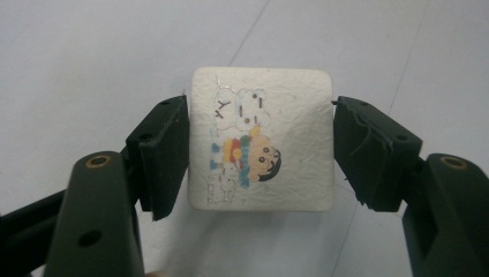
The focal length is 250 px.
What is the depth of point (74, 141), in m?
0.12
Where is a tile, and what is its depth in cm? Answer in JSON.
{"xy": [374, 256], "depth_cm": 11.6}
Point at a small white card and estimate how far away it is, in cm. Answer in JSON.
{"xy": [262, 165], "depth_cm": 8.8}
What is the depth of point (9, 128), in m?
0.12
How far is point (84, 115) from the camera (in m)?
0.13
